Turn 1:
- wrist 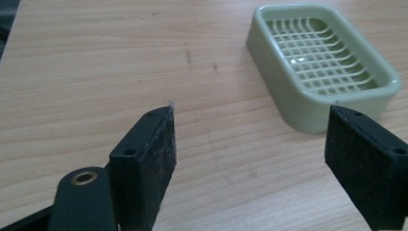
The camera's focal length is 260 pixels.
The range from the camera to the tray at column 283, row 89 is 196 mm.
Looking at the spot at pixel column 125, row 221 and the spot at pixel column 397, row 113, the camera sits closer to the spot at pixel column 125, row 221.
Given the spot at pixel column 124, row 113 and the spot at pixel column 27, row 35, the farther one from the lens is the spot at pixel column 27, row 35.
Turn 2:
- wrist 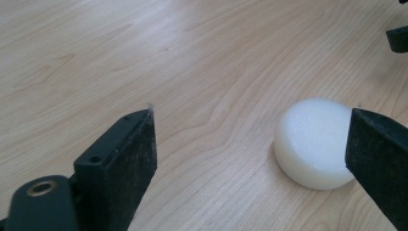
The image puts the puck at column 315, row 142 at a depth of 170 mm.
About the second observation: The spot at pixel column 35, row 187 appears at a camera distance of 67 mm.
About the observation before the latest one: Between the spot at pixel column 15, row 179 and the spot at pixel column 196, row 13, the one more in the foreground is the spot at pixel column 15, row 179.
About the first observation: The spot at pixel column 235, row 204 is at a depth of 154 mm.
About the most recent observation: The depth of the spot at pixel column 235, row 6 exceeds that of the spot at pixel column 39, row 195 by 258 mm.
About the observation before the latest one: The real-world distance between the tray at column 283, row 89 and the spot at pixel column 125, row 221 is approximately 155 mm.
